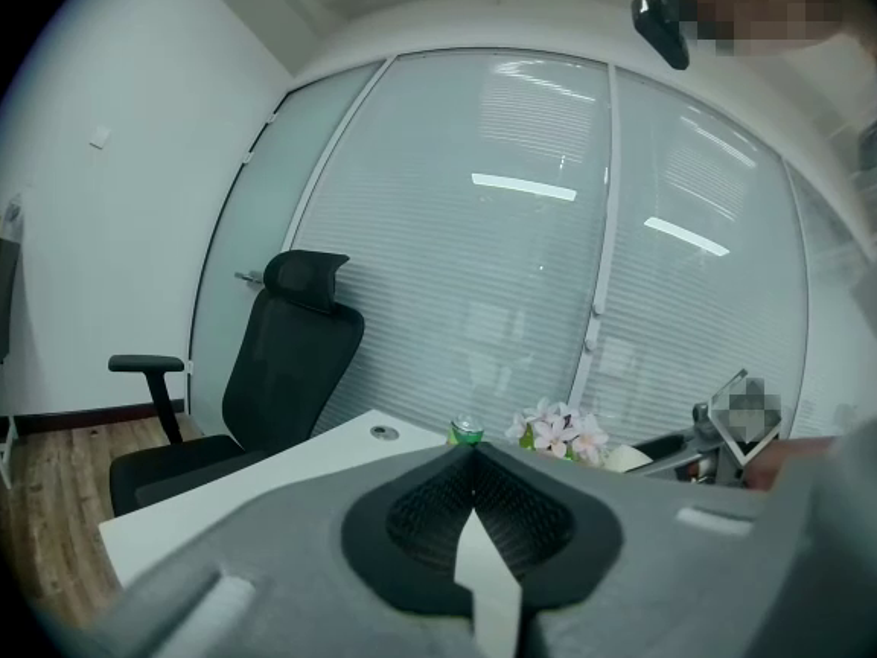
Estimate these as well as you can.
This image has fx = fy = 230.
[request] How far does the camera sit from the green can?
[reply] 40.1 centimeters
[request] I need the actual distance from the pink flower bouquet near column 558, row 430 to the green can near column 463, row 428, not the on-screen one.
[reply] 16.6 centimeters
